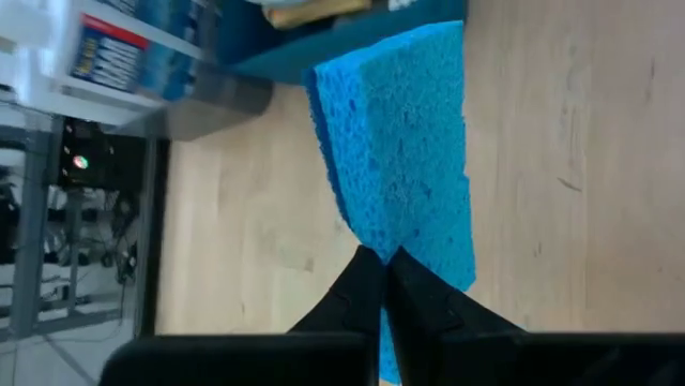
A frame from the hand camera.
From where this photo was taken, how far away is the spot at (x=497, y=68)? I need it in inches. roughly 8.4 inches
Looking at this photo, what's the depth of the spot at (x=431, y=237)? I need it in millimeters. roughly 110 millimeters
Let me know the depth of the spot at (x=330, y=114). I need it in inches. roughly 3.5 inches
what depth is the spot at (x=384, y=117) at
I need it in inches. roughly 3.5 inches
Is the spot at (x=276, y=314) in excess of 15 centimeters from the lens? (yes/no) yes
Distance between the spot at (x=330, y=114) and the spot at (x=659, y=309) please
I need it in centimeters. roughly 18.5 centimeters
